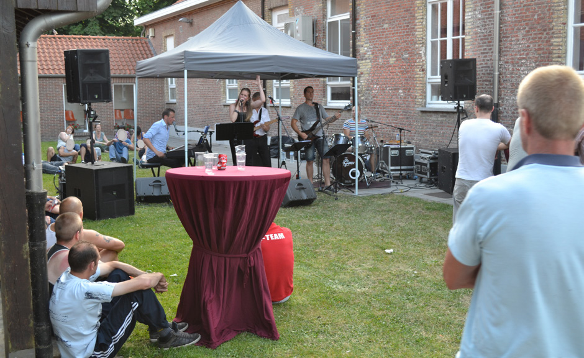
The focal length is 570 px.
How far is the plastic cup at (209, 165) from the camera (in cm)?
445.7
